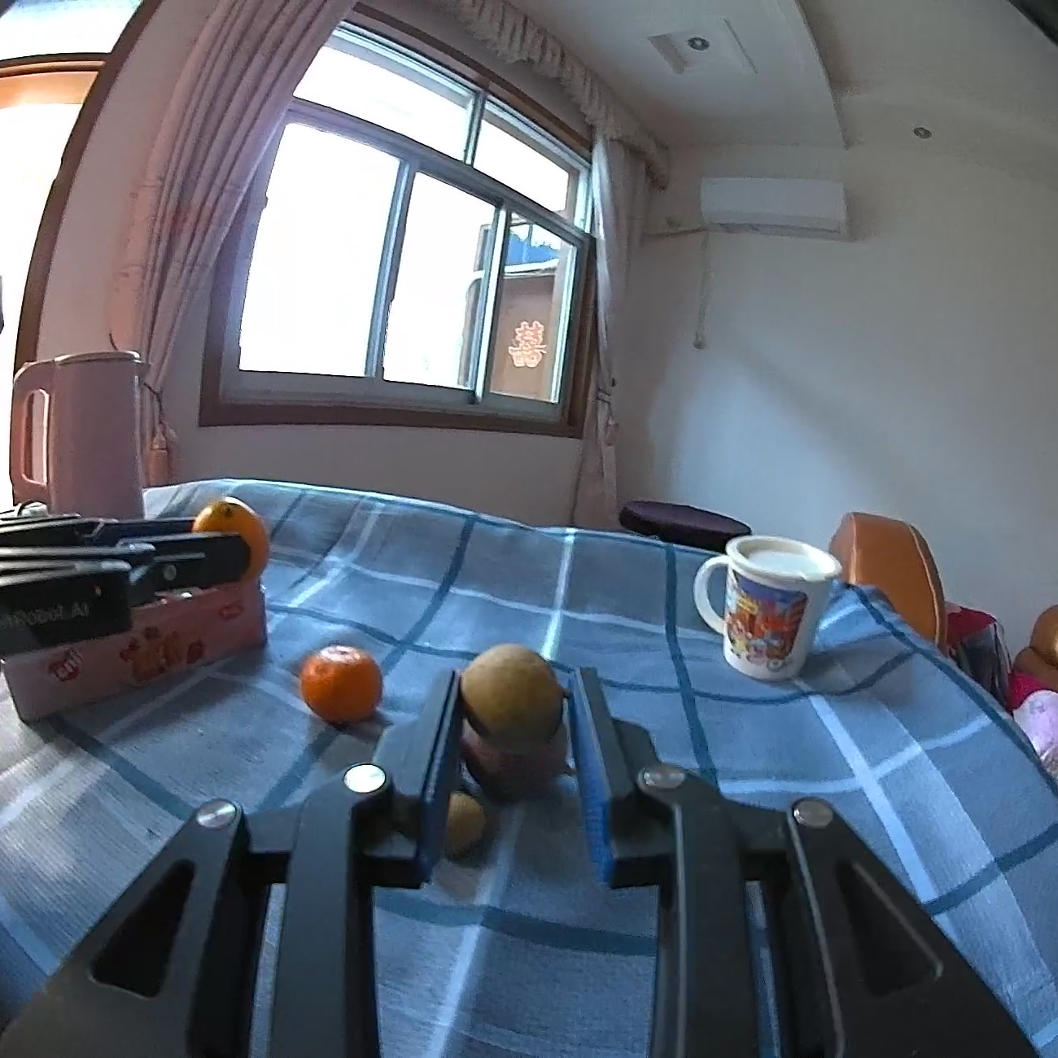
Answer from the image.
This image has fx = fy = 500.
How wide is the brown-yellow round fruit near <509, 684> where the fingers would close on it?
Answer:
2.2 centimetres
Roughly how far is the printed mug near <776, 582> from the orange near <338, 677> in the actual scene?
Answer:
30.3 centimetres
